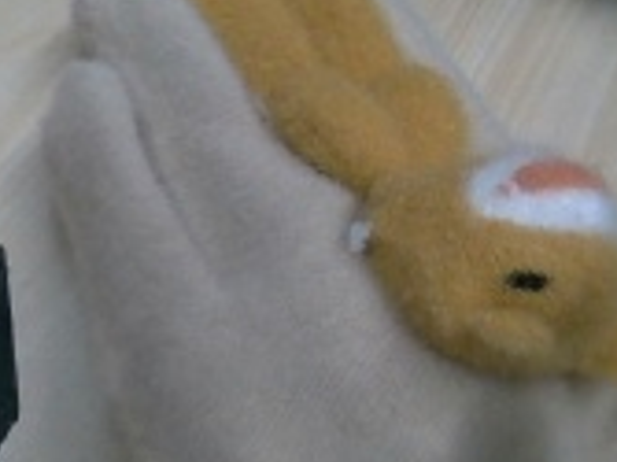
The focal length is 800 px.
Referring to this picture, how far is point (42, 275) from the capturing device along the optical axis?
0.522ft

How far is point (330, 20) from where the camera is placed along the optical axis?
0.17m

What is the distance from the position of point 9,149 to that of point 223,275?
6.8cm

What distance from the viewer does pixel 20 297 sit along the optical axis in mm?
156

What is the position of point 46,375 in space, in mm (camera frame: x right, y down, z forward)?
(-50, 27, 149)

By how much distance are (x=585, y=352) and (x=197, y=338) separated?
58 millimetres

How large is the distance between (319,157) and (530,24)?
0.10 meters

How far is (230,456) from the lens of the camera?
10.9 cm

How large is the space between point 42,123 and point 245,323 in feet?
0.28

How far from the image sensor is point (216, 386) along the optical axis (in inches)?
4.59

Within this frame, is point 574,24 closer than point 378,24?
No

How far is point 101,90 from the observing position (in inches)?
6.33

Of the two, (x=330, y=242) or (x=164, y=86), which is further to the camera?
(x=164, y=86)

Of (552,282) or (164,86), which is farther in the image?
(164,86)

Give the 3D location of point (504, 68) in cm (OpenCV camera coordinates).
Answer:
(5.0, -4.2, 21.0)

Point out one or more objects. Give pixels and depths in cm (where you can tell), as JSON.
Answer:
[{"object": "glove", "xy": [256, 408], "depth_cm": 11.3}, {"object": "orange plush animal", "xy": [404, 168]}]

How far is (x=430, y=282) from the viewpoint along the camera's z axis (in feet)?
0.42

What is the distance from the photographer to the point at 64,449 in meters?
0.14
